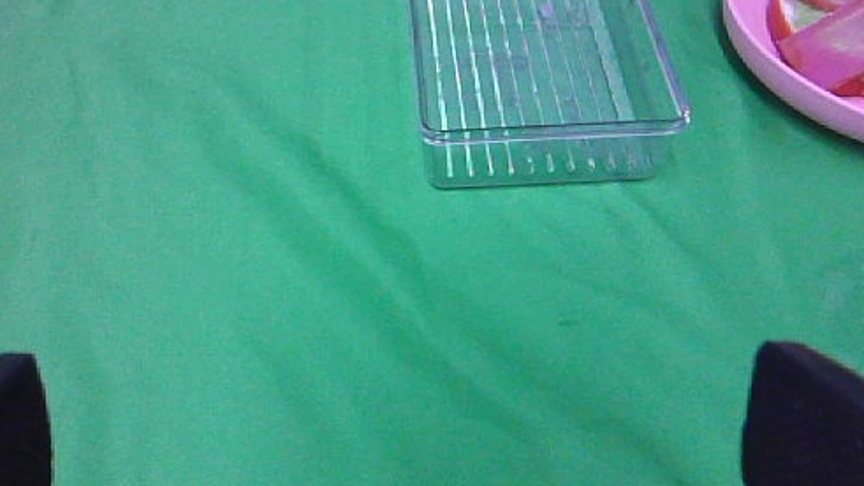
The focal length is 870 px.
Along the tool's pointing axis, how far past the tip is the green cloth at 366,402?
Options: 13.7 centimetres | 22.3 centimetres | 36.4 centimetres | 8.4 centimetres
22.3 centimetres

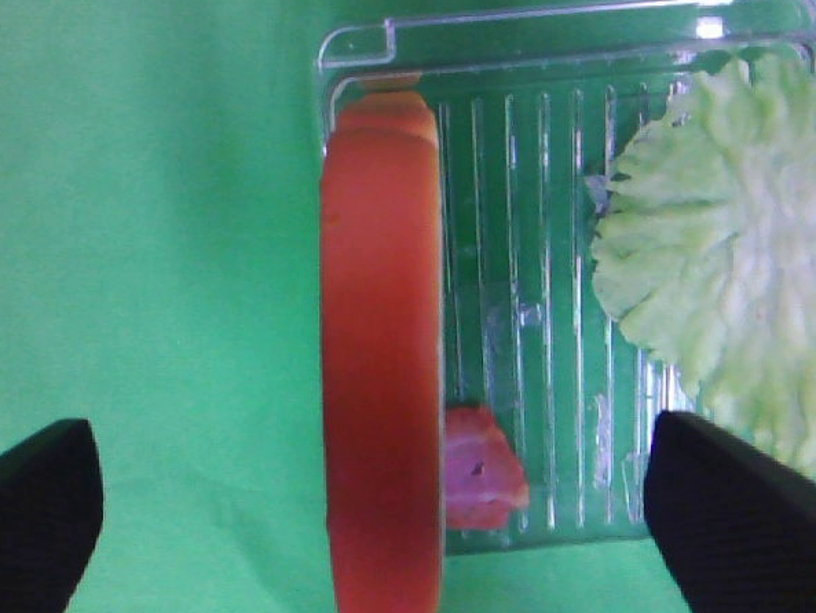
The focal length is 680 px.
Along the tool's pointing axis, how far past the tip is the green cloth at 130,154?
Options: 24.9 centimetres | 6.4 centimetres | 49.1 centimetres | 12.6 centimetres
12.6 centimetres

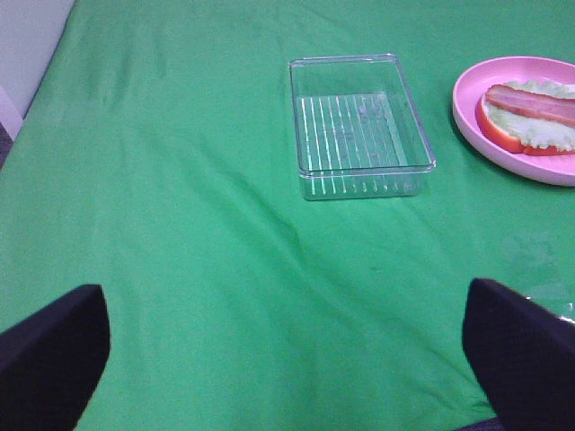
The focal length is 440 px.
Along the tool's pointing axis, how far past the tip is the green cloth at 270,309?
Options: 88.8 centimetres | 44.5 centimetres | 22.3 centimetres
22.3 centimetres

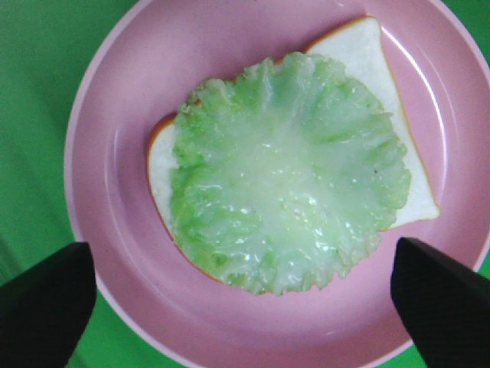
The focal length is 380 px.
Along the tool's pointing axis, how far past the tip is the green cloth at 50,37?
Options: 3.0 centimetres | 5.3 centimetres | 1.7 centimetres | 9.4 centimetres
9.4 centimetres

